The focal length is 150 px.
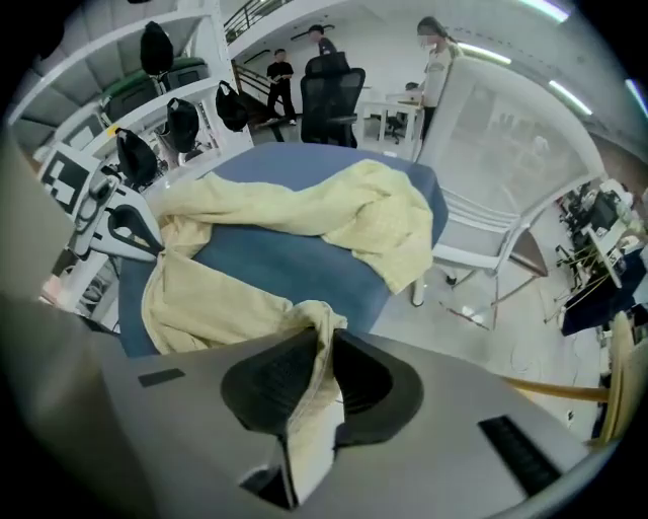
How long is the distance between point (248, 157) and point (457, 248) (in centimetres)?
73.5

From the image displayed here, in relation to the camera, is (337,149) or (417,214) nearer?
(417,214)

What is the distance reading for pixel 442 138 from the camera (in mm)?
223

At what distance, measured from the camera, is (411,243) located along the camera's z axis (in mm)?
161

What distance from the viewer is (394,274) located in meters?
0.147

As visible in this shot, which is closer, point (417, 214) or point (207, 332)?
point (207, 332)

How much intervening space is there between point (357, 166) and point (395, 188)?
0.187 ft

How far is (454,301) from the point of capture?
0.716 m

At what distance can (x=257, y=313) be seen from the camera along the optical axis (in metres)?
0.127

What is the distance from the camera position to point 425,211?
0.626ft

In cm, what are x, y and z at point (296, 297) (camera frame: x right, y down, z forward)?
(-2.9, 4.2, 14.2)

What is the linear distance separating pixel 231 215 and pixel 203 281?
0.113 meters

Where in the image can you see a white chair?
(476, 234)

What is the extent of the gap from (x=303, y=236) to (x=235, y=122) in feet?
2.844

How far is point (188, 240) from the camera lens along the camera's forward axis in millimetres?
195

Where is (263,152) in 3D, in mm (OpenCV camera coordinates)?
(-207, -336, 433)

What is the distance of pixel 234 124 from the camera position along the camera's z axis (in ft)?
1.894

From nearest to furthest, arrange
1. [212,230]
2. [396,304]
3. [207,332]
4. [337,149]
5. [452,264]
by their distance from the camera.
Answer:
[207,332], [212,230], [337,149], [452,264], [396,304]
